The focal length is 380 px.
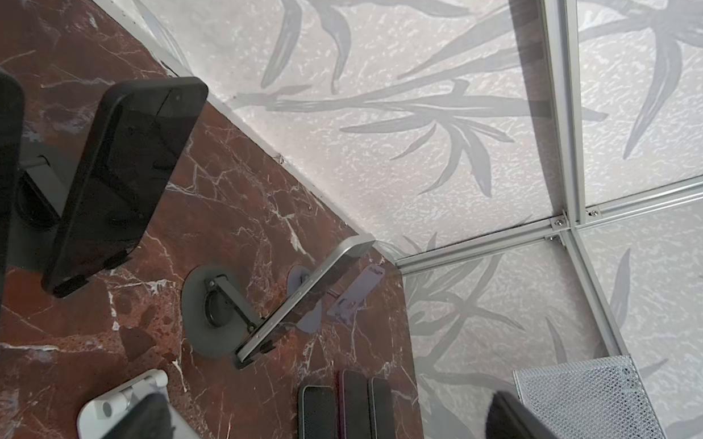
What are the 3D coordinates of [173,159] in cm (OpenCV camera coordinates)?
(-11.7, -3.7, 24.3)

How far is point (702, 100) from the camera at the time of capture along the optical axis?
0.59 meters

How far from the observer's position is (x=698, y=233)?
0.74m

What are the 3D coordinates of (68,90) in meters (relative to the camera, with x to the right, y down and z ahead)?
(-0.230, -0.098, 0.291)

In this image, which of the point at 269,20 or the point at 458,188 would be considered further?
the point at 458,188

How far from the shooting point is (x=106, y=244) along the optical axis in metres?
0.24

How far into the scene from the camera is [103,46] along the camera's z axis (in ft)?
1.09

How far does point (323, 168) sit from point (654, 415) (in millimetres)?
626

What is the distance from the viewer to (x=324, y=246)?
61.6 cm

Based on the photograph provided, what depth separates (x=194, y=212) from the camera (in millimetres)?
382

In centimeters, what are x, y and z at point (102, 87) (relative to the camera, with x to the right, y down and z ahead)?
(-22.1, -11.0, 32.0)

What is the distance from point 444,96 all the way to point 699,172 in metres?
0.56

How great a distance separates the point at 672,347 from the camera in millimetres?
704

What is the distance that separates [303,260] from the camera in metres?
0.55

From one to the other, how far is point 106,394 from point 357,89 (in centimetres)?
41.7

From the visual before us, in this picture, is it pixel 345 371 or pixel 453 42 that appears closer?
pixel 453 42

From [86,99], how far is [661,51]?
0.66 m

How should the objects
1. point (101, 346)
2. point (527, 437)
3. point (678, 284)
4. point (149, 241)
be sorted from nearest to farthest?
point (527, 437), point (101, 346), point (149, 241), point (678, 284)

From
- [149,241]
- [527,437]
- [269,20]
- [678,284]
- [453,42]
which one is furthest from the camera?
[678,284]

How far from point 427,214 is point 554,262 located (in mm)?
287

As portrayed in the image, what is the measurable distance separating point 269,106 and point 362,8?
0.589 ft

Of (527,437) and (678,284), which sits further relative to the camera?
(678,284)

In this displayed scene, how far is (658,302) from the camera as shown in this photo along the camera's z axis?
0.73 metres
